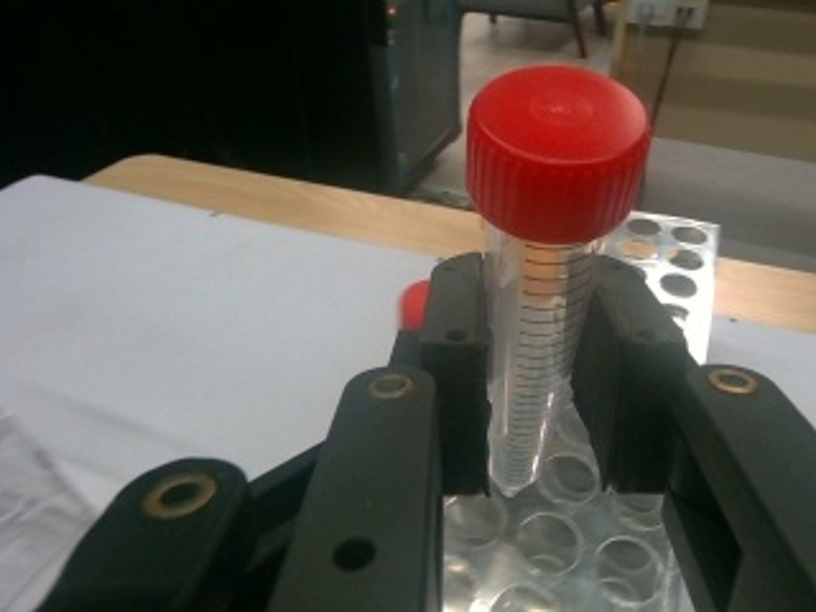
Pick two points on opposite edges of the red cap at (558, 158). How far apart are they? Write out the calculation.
Real span ≈ 1.9 cm
Edge pixels: (558, 67), (558, 243)
Apparent span = 243 - 67 = 176 px
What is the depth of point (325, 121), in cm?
144.0
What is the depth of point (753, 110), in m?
1.318
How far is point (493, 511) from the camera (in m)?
0.171
